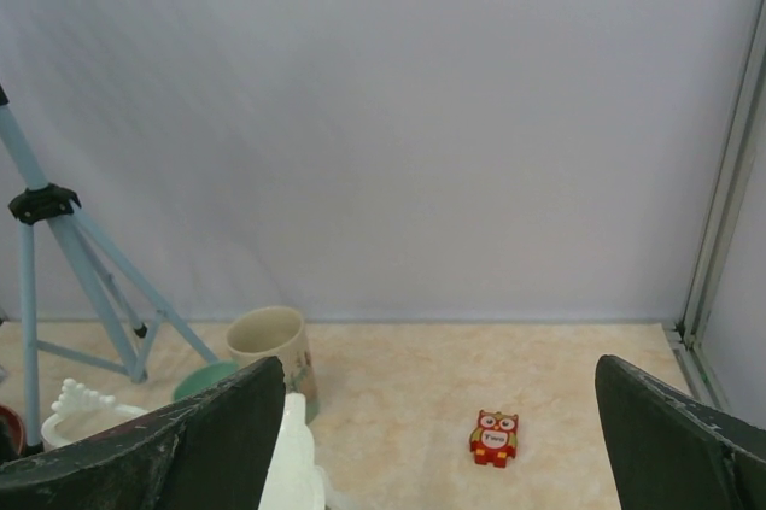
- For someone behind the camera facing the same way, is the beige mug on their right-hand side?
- no
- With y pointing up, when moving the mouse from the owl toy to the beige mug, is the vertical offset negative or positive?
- positive
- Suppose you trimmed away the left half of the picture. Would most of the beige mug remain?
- no
